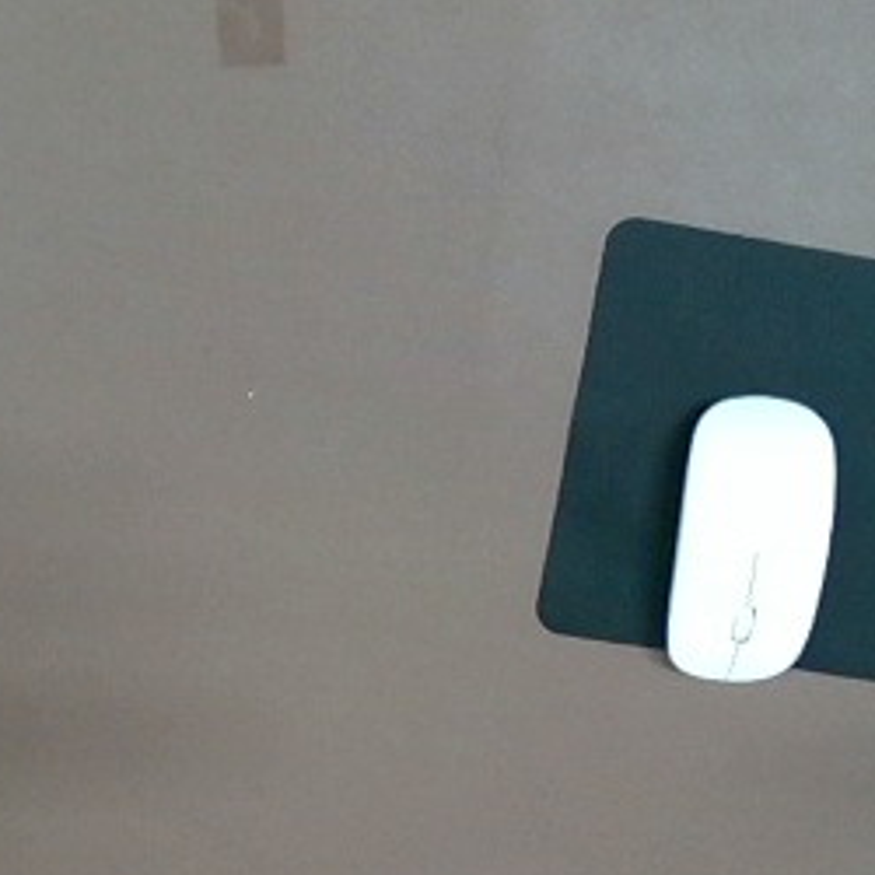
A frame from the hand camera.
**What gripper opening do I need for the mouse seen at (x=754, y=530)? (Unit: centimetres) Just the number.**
5.7

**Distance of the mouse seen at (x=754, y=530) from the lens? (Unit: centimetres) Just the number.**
51.6

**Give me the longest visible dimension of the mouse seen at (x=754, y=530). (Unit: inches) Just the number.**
4.3

